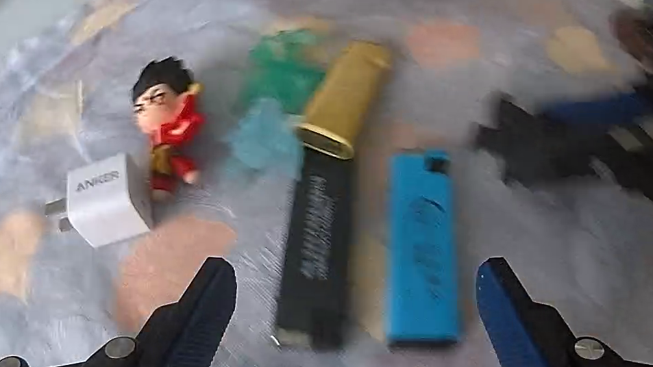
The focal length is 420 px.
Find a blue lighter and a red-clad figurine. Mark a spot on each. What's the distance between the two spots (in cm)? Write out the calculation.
Blue lighter: pixel (421, 307), depth ≈ 13.0 cm
Red-clad figurine: pixel (166, 90), depth ≈ 16.8 cm
Offset across the image ≈ 12.9 cm
Depth offset = 16.8 - 13.0 = 3.8 cm
Straight-line distance = √(offset across the image² + depth offset²) = √(12.9² + 3.8²) = 13.4 cm
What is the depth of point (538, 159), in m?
0.146
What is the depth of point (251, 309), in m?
0.139
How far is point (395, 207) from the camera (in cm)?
15.4
